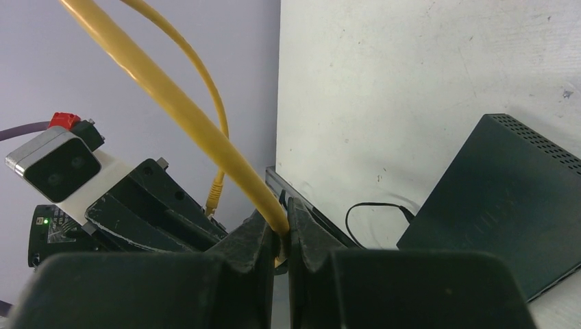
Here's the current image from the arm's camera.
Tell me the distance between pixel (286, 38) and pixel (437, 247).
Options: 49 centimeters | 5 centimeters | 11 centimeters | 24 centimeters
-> 49 centimeters
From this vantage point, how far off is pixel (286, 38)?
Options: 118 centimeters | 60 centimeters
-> 60 centimeters
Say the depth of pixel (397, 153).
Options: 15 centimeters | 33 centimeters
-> 33 centimeters
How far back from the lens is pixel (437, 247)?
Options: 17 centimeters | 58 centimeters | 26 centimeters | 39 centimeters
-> 26 centimeters
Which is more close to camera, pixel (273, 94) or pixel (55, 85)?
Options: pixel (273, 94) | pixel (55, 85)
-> pixel (55, 85)
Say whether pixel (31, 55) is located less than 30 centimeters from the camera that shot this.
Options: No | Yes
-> No
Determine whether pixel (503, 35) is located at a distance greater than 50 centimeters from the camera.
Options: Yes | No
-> No
